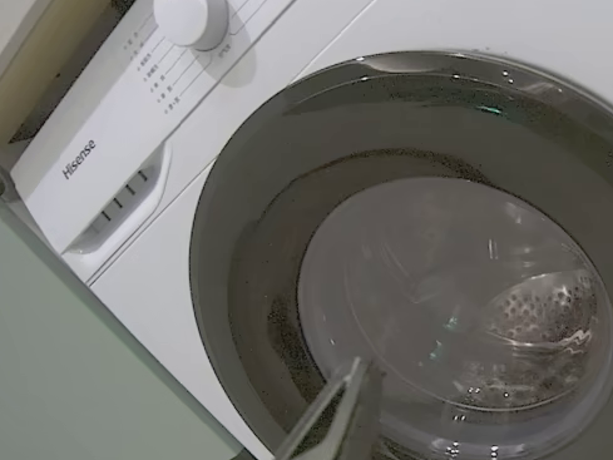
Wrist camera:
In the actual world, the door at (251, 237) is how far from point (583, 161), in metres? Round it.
about 0.29 m
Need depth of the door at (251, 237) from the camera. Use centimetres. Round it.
about 56 cm
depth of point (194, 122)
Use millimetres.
about 569 mm
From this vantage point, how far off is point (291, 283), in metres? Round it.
about 0.59 m
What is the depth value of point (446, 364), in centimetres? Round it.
about 58 cm
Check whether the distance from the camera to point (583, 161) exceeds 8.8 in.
yes
